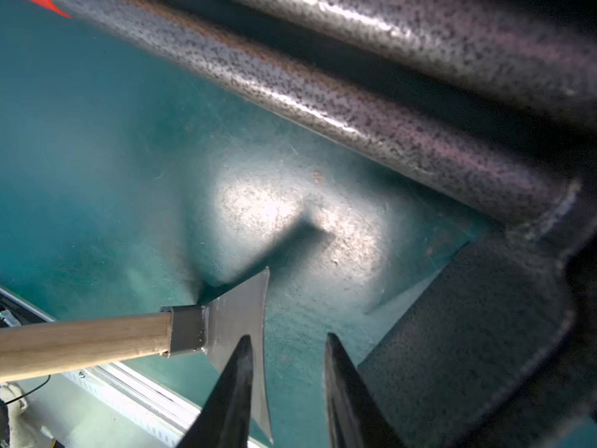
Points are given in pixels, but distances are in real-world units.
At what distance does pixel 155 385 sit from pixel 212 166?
0.294 m

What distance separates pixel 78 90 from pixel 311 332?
0.733ft

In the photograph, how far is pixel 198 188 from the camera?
0.160 metres

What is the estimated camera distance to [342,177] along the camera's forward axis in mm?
130

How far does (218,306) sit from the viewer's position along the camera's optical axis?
0.172 meters

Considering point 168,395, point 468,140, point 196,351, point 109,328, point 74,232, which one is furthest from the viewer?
point 168,395

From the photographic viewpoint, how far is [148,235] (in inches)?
7.62

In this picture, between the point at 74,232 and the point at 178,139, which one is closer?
the point at 178,139

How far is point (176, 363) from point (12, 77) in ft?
0.891

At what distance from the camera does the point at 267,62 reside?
0.309 ft

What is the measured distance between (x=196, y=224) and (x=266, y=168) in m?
0.070

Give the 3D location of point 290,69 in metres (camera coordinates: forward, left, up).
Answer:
(0.093, 0.003, 0.055)

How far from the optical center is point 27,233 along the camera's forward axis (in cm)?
25.7

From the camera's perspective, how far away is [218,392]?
7.6cm

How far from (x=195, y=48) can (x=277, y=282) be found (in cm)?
13.1

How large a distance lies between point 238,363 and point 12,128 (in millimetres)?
274

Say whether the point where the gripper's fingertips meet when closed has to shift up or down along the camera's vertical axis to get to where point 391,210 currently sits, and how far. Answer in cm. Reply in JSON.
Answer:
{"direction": "up", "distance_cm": 5.4}

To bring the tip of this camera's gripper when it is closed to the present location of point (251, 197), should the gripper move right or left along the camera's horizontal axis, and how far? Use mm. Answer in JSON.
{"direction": "left", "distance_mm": 28}

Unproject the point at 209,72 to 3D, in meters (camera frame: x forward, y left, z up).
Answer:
(0.103, 0.038, 0.061)

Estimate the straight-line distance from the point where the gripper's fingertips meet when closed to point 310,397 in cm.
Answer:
14.4

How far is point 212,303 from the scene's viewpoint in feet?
0.594

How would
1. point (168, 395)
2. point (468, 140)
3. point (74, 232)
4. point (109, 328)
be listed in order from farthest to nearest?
point (168, 395), point (74, 232), point (109, 328), point (468, 140)

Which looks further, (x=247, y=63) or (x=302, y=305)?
(x=302, y=305)

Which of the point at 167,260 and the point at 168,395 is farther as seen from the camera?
the point at 168,395

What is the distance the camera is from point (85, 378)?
37.4 cm

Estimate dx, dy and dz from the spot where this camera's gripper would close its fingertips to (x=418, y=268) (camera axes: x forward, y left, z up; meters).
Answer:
(0.042, -0.064, 0.026)

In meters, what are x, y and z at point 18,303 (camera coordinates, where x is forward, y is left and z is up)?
(0.348, 0.415, -0.109)
